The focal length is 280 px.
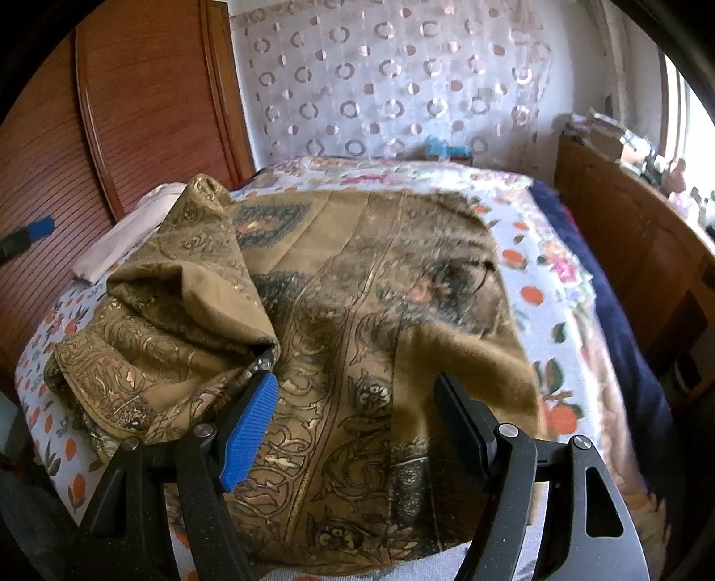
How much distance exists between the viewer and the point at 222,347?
0.153 metres

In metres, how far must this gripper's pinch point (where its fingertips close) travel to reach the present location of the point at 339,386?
0.023

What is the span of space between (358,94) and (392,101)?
0.796 ft

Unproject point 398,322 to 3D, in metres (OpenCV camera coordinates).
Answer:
(0.024, 0.010, 0.164)

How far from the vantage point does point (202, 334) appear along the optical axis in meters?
0.156

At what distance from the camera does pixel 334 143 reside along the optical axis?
181.9 centimetres

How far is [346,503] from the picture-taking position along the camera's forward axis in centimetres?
10.4

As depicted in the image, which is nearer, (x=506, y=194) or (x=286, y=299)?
(x=286, y=299)

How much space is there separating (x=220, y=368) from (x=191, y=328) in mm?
37

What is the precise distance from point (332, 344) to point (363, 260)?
88 millimetres

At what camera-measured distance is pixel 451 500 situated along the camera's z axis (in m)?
0.097

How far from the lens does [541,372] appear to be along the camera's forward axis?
0.152 meters

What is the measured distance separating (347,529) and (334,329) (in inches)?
4.47

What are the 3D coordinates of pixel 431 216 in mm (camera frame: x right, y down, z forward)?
(77, -93, 276)

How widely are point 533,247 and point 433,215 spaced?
11.5 cm

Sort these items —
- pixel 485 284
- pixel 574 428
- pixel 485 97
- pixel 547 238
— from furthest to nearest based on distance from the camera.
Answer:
pixel 485 97 → pixel 547 238 → pixel 485 284 → pixel 574 428

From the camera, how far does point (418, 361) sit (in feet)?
0.489

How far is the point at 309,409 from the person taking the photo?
14.1 cm

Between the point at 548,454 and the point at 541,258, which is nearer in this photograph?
the point at 548,454

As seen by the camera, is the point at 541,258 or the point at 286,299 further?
the point at 541,258

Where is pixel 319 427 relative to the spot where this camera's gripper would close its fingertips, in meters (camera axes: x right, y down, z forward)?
(-0.021, 0.027, 0.004)

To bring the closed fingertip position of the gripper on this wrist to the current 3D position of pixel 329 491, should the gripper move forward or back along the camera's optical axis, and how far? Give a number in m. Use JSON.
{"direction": "back", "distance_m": 0.021}

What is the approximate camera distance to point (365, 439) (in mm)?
128

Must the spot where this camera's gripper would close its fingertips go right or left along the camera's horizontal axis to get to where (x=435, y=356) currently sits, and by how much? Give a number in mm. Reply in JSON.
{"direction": "right", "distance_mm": 41}

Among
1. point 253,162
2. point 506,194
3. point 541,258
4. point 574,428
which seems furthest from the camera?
point 253,162

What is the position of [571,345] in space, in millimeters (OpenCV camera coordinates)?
(158, 30, 160)

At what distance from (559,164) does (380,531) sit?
2.235 meters
